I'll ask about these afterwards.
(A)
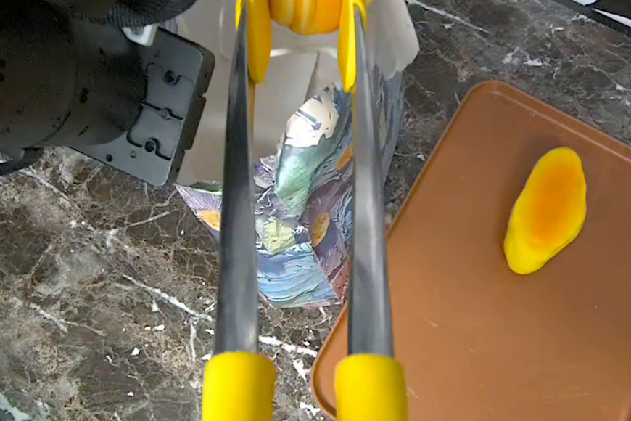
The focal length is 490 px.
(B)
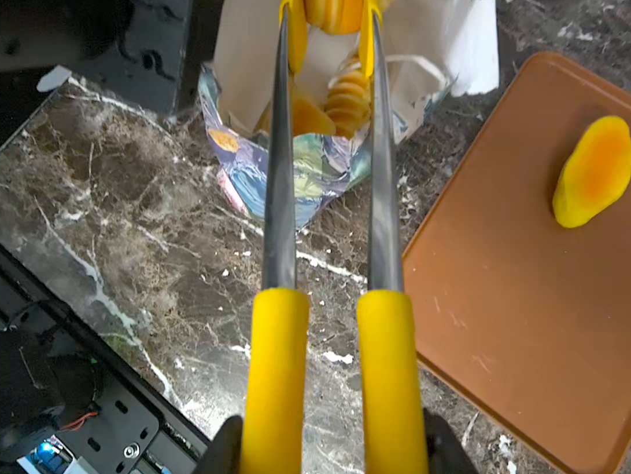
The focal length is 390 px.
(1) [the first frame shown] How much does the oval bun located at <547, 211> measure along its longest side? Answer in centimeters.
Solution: 12
